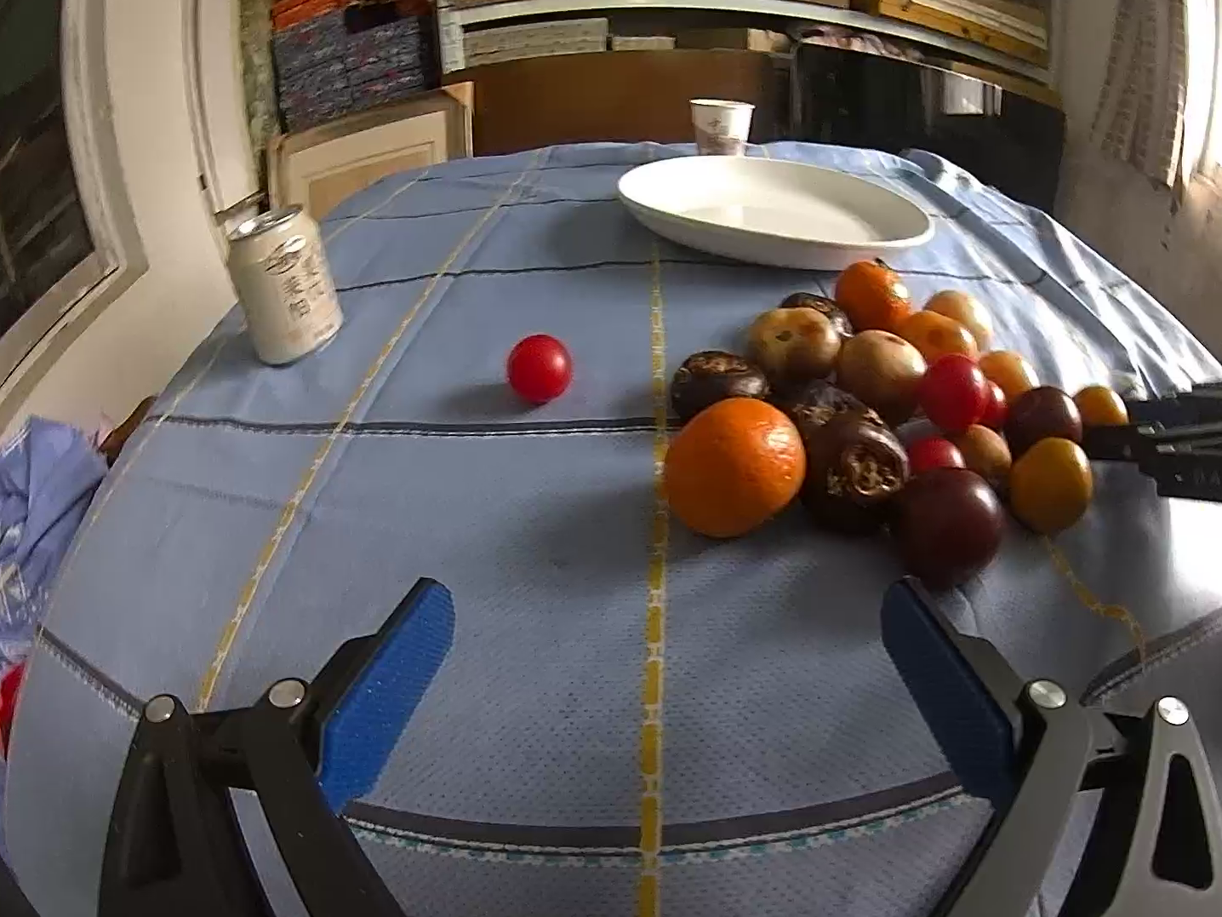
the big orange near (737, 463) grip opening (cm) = 5
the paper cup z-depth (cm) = 53
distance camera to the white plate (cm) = 44
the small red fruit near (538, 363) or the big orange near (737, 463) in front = big orange
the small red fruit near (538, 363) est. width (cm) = 3
